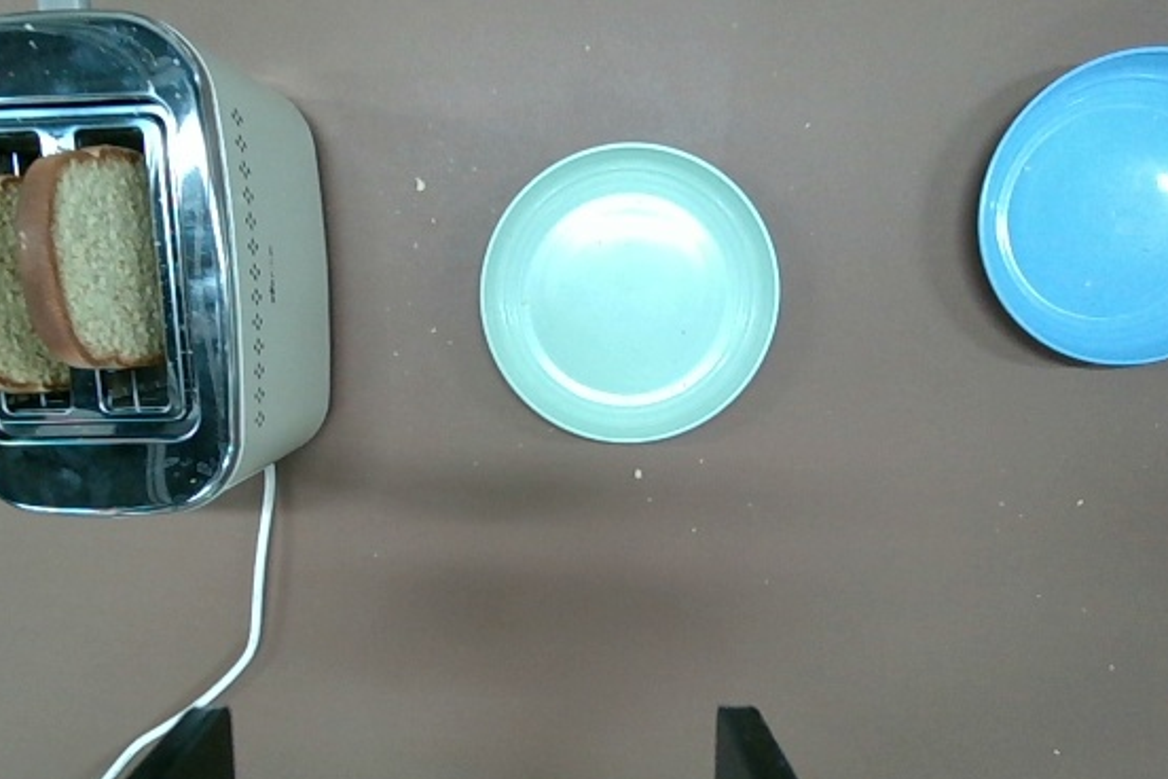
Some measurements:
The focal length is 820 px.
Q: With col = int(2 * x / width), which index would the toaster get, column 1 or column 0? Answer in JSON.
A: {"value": "column 0"}
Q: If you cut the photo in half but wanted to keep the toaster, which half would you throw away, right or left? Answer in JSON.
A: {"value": "right"}
